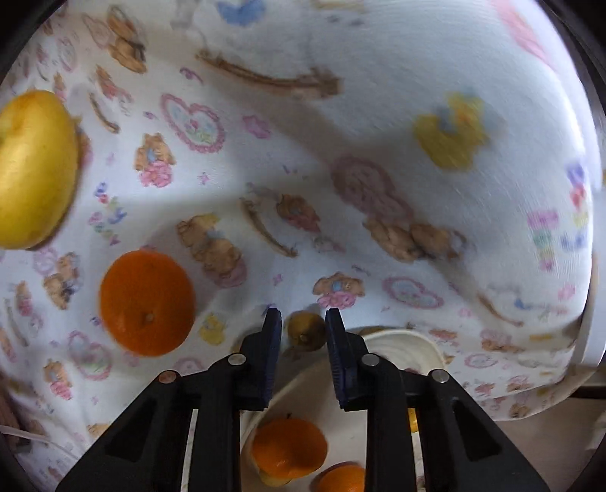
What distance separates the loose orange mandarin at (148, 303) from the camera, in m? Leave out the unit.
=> 0.078
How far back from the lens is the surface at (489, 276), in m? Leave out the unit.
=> 0.065
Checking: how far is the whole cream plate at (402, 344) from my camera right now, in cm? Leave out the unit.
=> 14.9
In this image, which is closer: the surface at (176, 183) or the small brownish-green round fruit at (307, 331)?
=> surface at (176, 183)
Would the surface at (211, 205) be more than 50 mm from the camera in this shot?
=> yes
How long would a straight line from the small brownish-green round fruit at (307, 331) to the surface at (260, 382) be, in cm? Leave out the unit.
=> 6.8
